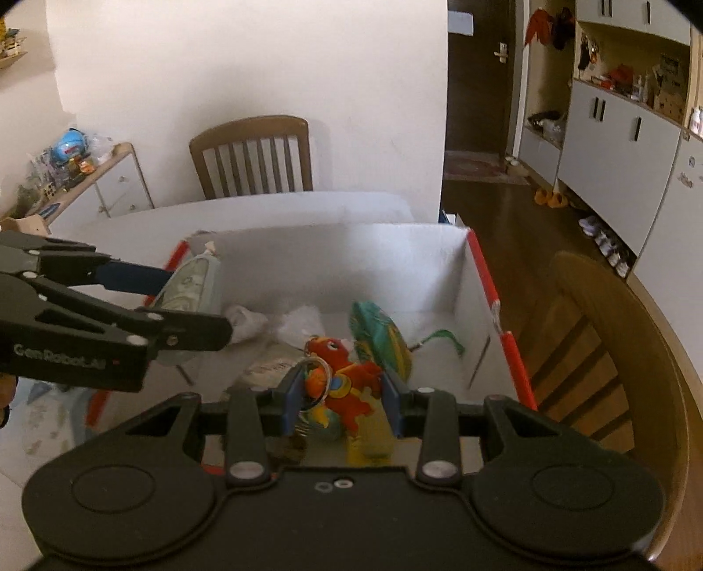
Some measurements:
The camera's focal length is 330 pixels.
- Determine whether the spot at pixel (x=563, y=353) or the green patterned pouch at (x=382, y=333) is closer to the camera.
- The green patterned pouch at (x=382, y=333).
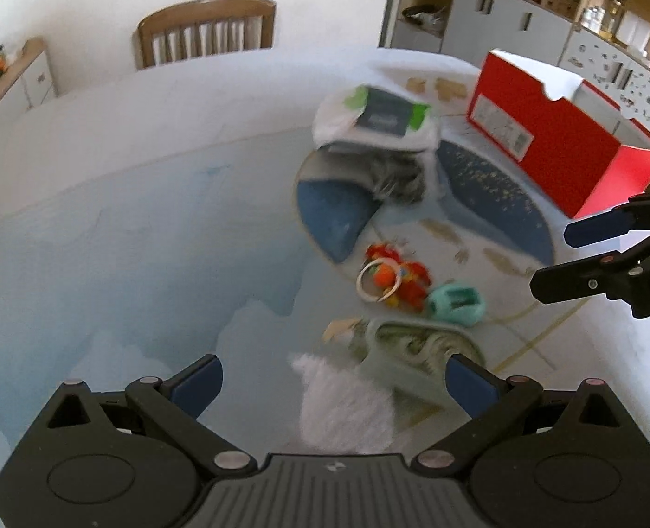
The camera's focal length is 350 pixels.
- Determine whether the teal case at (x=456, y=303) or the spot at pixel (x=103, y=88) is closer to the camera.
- The teal case at (x=456, y=303).
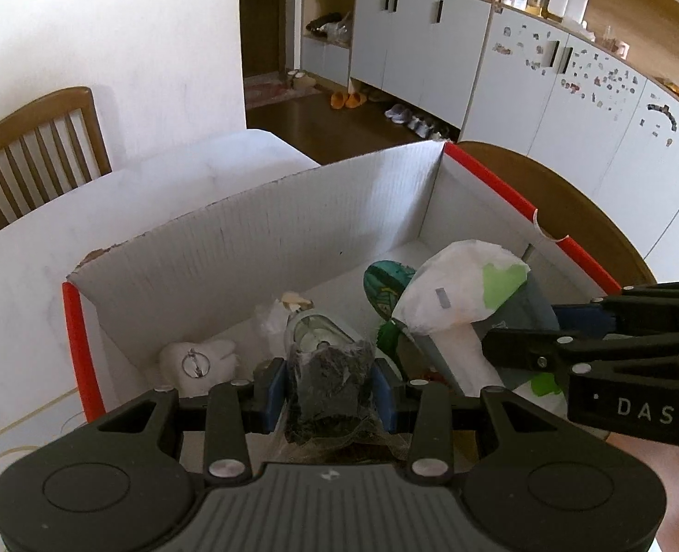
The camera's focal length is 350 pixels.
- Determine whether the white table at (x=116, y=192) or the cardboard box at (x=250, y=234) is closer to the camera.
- The cardboard box.
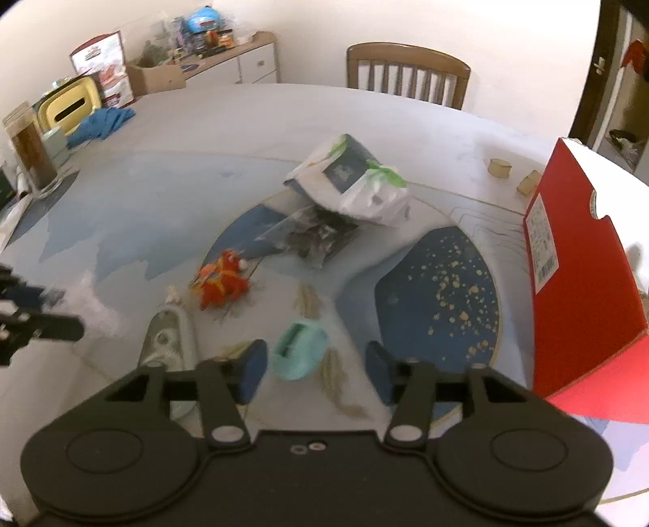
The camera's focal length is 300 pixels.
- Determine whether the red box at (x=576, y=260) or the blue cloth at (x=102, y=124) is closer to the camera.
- The red box.
